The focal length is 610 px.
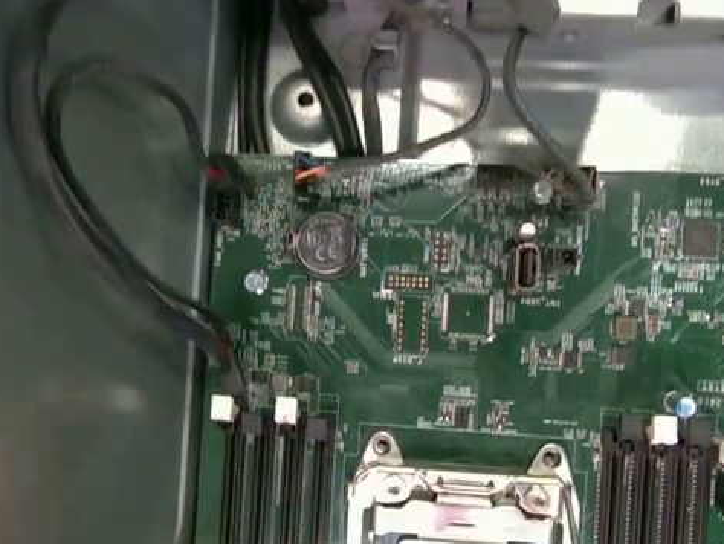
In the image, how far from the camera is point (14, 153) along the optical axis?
4.50 inches

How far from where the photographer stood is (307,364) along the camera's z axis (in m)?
0.20

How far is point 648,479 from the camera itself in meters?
0.18

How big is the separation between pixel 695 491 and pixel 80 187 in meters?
0.19

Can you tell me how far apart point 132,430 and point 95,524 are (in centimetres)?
2.6

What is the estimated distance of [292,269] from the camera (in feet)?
0.68

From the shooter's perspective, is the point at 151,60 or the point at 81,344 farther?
the point at 151,60

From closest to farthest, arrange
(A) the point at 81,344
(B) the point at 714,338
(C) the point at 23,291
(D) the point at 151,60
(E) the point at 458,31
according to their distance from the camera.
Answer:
(C) the point at 23,291 < (A) the point at 81,344 < (D) the point at 151,60 < (B) the point at 714,338 < (E) the point at 458,31

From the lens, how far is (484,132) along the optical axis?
0.22 meters

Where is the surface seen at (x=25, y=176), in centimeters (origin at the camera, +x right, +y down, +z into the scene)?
(-6.3, -1.8, 11.7)

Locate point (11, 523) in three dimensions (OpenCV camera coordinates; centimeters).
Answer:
(-6.8, 4.9, 11.6)

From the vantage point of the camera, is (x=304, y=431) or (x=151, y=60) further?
(x=304, y=431)

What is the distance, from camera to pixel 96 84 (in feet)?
0.46

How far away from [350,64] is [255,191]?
61 mm

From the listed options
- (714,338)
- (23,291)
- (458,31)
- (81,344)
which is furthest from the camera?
(458,31)

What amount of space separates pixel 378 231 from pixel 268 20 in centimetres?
9.4

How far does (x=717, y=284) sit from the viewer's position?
192 millimetres

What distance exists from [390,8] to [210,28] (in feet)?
0.21

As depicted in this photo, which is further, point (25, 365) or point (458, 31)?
point (458, 31)

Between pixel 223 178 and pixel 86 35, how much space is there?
2.38 inches

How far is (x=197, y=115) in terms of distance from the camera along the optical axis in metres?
0.20

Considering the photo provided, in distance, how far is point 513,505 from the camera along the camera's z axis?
0.615 feet

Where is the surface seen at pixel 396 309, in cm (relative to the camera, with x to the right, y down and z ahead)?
(1.1, 1.3, 20.2)
